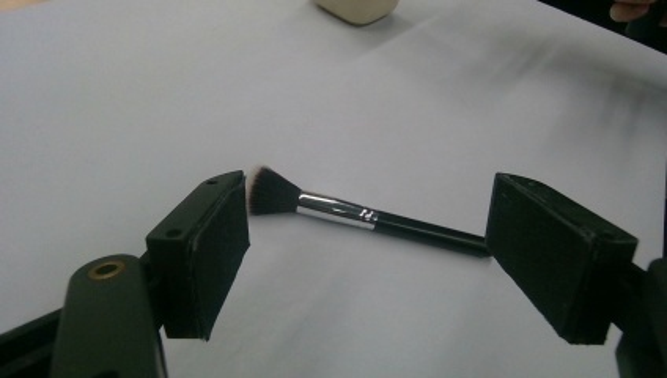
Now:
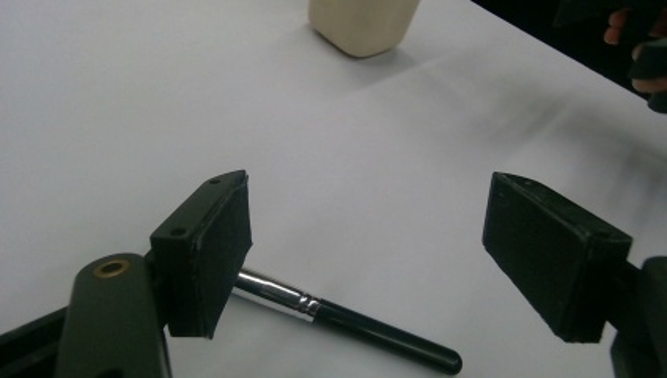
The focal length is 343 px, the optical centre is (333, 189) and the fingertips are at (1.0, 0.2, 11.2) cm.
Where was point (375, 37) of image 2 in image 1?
[373, 3]
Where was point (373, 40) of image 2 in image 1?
[372, 6]
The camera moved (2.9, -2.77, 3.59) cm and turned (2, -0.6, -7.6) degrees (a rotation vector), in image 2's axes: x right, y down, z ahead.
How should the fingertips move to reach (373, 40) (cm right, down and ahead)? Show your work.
Same point in image 1: (372, 6)
Lens distortion: small
Without the rotation = (372, 6) rotated by (-2, 0.6, 7.6) degrees = (398, 28)
Parallax in x = 398 − 373 = 25 px
Pixels from centre = 398 − 333 = 65 px
Depth = (focal length × move right − pixels from centre × move ahead) / parallax = (343 × 2.9 − 65 × 3.59) / 25 = (994.7 − 233.35) / 25 = 761.35 / 25 = 30.5 cm
Right of the camera = (x − centre x) × depth / focal length = (373 − 333) × 30.5 / 343 = 3.6 cm
Down from the camera = (y − centre y) × depth / focal length = (40 − 189) × 30.5 / 343 = -13.2 cm
From the fingertips = (right, down, depth) − fingertips = (3.6, -13.2, 30.5) − (1.0, 0.2, 11.2) = (2.6, -13.4, 19.3) cm
Between the fingers? no
